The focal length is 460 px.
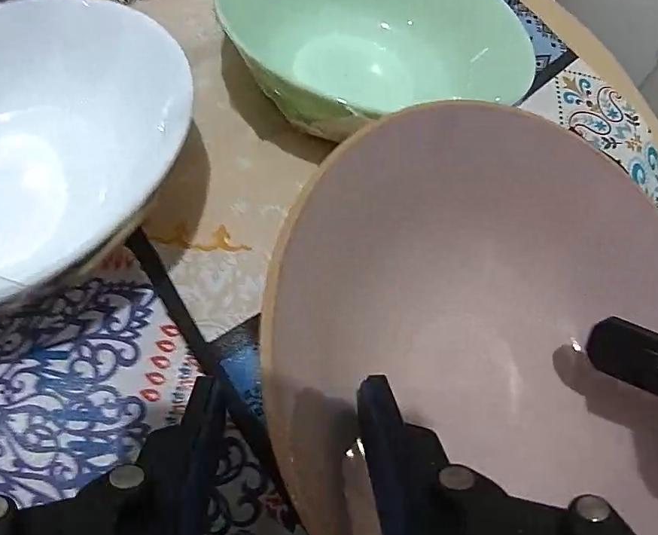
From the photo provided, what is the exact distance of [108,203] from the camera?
0.15 m

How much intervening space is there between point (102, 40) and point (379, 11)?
0.14 m

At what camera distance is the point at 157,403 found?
4.71 inches

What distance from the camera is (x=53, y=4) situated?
5.56 inches

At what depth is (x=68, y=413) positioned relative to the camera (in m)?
0.11

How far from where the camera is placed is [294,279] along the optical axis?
99 millimetres

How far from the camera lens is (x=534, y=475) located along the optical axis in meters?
0.13

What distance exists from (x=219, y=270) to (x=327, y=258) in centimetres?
5.3

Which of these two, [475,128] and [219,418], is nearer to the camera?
[219,418]

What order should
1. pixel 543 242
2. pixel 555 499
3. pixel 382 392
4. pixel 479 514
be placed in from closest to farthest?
pixel 479 514
pixel 382 392
pixel 555 499
pixel 543 242

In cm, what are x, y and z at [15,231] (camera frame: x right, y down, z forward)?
(-11.2, -1.3, 13.9)

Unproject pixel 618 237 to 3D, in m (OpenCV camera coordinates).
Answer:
(0.105, -0.011, 0.144)

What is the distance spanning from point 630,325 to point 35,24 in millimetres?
249

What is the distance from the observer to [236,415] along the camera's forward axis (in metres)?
0.12

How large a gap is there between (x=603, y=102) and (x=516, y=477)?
20.4 centimetres

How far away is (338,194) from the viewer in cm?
11.1

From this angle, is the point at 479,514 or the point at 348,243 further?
the point at 348,243

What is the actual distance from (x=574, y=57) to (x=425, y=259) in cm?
18.6

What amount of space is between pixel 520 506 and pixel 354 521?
1.34 inches

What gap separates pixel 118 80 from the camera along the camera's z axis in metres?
0.15

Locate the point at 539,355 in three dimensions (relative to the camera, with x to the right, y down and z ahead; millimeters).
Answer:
(77, 31, 154)

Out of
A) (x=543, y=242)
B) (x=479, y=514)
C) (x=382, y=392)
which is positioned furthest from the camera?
(x=543, y=242)

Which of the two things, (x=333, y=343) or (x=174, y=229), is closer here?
(x=333, y=343)
